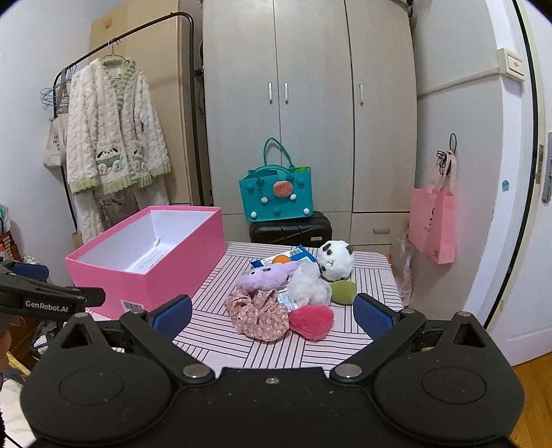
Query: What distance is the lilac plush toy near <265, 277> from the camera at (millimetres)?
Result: The camera is 385 mm from the lilac plush toy near <265, 277>.
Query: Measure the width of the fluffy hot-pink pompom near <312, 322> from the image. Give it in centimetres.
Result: Somewhere near 6.2 cm.
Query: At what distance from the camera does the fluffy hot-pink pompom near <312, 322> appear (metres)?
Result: Around 0.330 m.
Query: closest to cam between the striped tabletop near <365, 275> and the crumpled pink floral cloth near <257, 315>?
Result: The crumpled pink floral cloth is nearer.
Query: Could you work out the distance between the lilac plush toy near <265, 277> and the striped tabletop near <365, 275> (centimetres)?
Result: Straight line: 21.3 cm.
